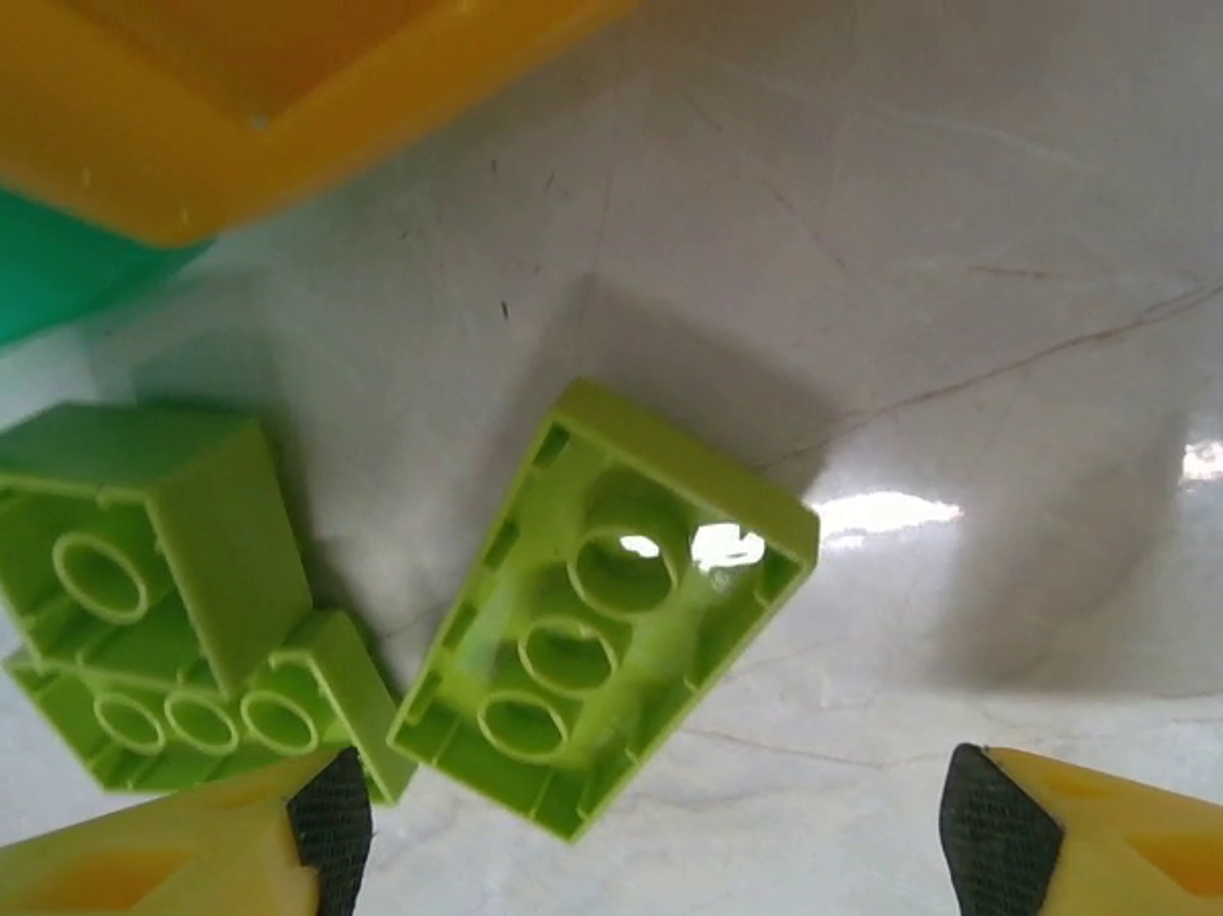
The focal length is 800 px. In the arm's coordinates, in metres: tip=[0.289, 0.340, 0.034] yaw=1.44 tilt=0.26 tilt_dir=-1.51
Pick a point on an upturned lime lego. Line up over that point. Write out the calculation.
Upturned lime lego: at (600, 612)
Going straight down, the gripper lands at: (669, 737)
Offset right in the picture ≈ -0.008 m
Offset up in the picture ≈ 0.018 m
Picture right, in the arm's axes = (cos(yaw), sin(yaw)) = (cos(1.44), sin(1.44)) = (0.130, 0.991)
Picture up, in the arm's axes = (-sin(yaw), cos(yaw)) = (-0.991, 0.130)
Move = offset right · picture right + offset up · picture up = -0.008 · (0.130, 0.991) + 0.018 · (-0.991, 0.130) = (-0.019, -0.006) m
Target = tip + move = (0.289, 0.340) + (-0.019, -0.006) = (0.270, 0.334) m
Distance to move = √((-0.019)² + (-0.006)²) = 0.01992 m
Lined up to begin with (within 0.02 m)? 0.01992 < 0.02, so yes
